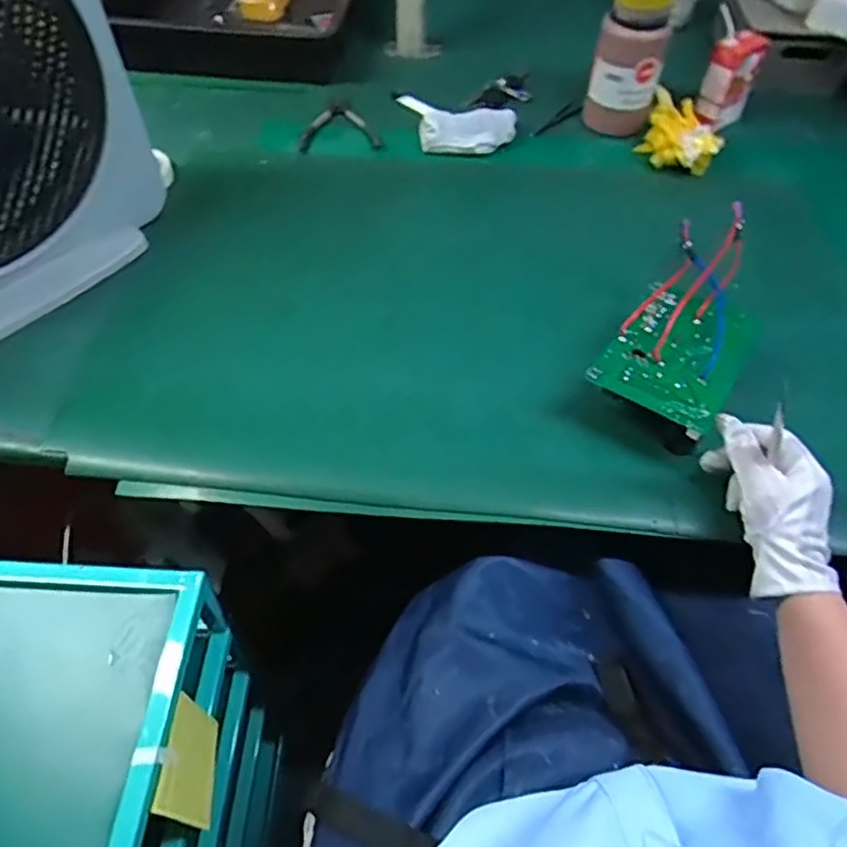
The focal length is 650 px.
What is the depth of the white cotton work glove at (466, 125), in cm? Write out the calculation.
Edges: (395, 101), (517, 117)
Physical size across the view ≈ 16.9 cm
Size in pixels = √((517 - 395)² + (117 - 101)²) = 123 px
Depth = focal length × physical size / size in pixels = 650 × 16.9 / 123 = 89.3 cm
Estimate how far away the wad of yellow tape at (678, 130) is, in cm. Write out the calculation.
Edges: (649, 113), (723, 147)
Physical size across the view ≈ 10.5 cm
Size in pixels = √((723 - 649)² + (147 - 113)²) = 81 px
Depth = focal length × physical size / size in pixels = 650 × 10.5 / 81 = 84.3 cm
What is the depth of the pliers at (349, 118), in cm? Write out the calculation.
Edges: (298, 146), (383, 143)
Physical size across the view ≈ 11.4 cm
Size in pixels = √((383 - 298)² + (146 - 143)²) = 85 px
Depth = focal length × physical size / size in pixels = 650 × 11.4 / 85 = 87.2 cm
